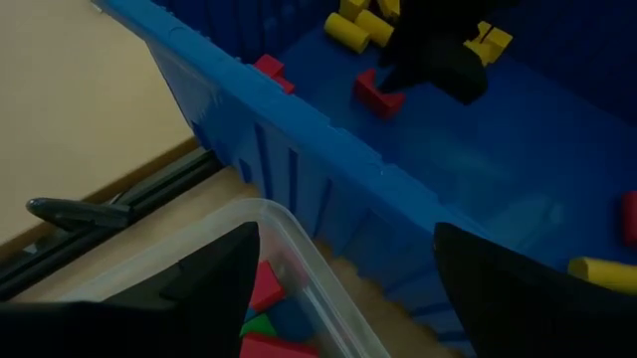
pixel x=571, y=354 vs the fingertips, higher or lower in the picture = Lower
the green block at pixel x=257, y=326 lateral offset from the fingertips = Left: 6.5 cm
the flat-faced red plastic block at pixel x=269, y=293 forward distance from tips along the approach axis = 12.3 cm
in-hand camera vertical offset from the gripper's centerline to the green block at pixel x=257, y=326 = Down: 15.7 cm
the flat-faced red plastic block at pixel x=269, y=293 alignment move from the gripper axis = Left: 5.3 cm and down: 12.4 cm
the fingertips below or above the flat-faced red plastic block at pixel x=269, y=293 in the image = Above
